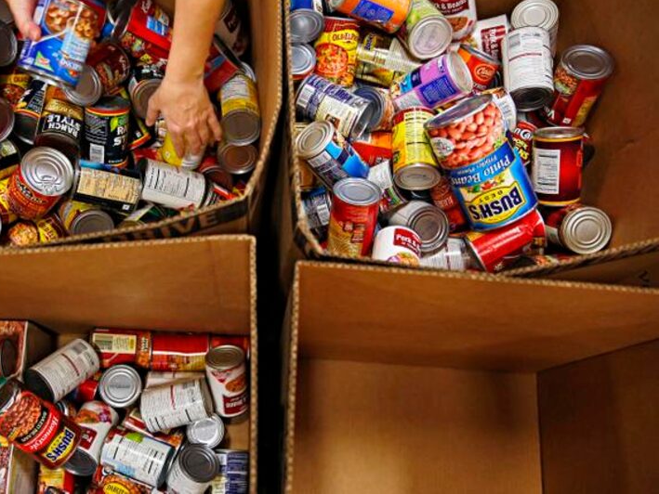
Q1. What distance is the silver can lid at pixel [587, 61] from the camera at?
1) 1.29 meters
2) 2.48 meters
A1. 1

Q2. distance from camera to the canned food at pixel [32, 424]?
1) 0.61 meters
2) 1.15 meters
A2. 2

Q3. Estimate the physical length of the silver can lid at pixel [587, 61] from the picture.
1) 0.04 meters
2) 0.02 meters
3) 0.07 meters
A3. 3

